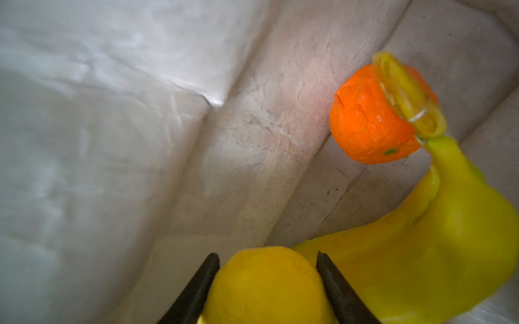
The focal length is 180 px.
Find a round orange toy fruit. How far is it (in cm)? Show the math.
Position in the image: (372, 134)
Opposite edges: (342, 85), (392, 161)
Size in pixels = √((392 - 342)² + (161 - 85)²) = 91 px
Real size ≈ 6.1 cm
Distance = focal length × real size / size in pixels = 180 × 6.1 / 91 = 12.1 cm
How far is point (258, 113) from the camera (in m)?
0.120
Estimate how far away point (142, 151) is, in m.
0.072
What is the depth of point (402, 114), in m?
0.083
